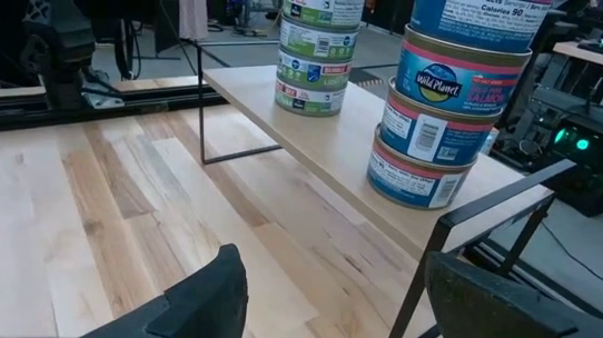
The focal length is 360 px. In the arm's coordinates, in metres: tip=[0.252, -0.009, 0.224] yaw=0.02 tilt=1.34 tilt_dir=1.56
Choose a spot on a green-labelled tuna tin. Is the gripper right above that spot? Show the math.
Green-labelled tuna tin: at (306, 101)
Spot straight below the gripper: below the picture
Error right in the picture ≈ -0.007 m
Error up in the picture ≈ 0.318 m
Picture right, in the arm's axes = (cos(yaw), sin(yaw)) = (cos(0.02), sin(0.02)) = (1.000, 0.020)
Picture up, in the arm's axes = (-sin(yaw), cos(yaw)) = (-0.020, 1.000)
Move = error right × picture right + error up × picture up = -0.007 × (1.000, 0.020) + 0.318 × (-0.020, 1.000) = (-0.013, 0.318) m
Goal = tip + move = (0.252, -0.009) + (-0.013, 0.318) = (0.239, 0.309) m
Length of the move = √((-0.013)² + 0.318²) = 0.318 m
Lined up (within 0.02 m)? 0.318 ≥ 0.02, so no
